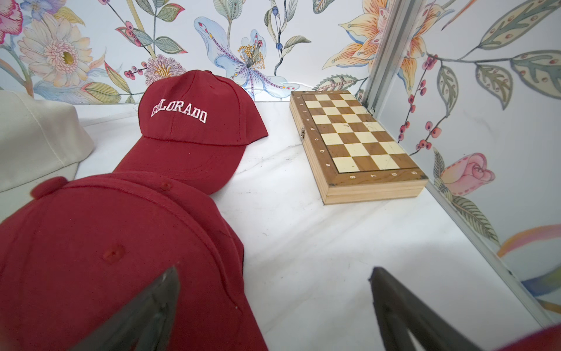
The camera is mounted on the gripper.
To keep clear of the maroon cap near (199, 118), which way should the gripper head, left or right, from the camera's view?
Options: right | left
right
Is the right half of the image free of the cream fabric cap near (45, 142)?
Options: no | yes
yes
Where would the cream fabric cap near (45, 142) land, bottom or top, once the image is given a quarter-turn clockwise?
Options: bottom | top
top
